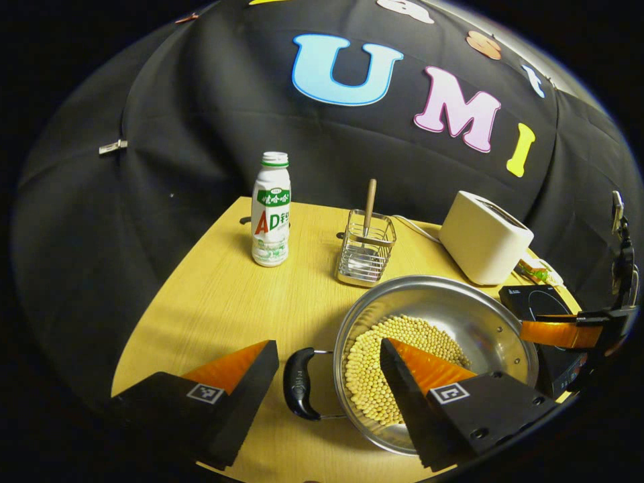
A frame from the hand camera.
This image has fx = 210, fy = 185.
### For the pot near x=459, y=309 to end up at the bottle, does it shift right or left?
left

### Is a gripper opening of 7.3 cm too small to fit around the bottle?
no

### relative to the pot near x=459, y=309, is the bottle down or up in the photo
up

